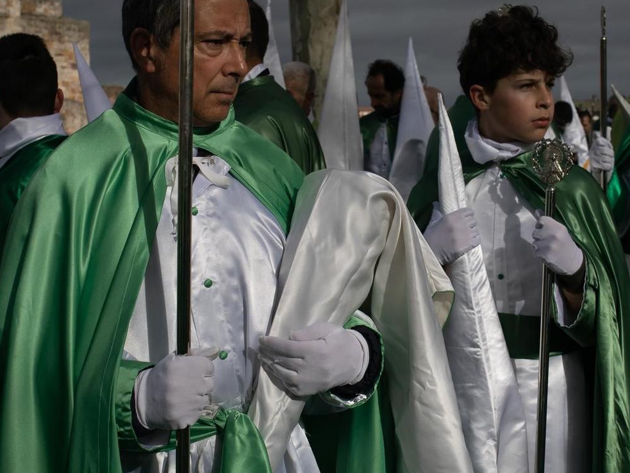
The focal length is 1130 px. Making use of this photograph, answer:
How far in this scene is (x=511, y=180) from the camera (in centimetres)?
357

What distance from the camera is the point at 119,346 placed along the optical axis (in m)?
2.32

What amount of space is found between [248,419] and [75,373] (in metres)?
0.37

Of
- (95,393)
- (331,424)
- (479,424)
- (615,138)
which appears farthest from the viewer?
(615,138)

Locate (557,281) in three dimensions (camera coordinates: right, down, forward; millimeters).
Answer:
(735, 136, 3379)

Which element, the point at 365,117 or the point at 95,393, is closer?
the point at 95,393

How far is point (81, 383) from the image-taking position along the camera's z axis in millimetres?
2316

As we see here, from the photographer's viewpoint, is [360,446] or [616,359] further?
[616,359]

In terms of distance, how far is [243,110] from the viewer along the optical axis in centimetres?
471

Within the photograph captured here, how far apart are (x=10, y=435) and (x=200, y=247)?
0.55m

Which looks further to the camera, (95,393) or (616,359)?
(616,359)

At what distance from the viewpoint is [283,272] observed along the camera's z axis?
2477 millimetres

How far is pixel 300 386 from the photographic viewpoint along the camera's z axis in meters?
2.31

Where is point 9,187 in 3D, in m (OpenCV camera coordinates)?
(-0.91, -0.15, 3.40)

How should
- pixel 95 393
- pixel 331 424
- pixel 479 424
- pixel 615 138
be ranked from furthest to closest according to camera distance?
pixel 615 138
pixel 479 424
pixel 331 424
pixel 95 393

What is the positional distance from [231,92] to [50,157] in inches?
16.7

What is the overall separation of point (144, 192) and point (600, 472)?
5.64 feet

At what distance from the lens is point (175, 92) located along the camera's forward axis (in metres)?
2.57

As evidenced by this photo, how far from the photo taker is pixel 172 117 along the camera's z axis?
102 inches

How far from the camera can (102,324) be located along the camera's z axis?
2349 millimetres

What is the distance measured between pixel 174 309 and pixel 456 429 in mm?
699

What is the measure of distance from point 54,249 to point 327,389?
65cm

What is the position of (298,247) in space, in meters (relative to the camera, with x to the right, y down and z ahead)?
(-0.03, 0.02, 2.45)
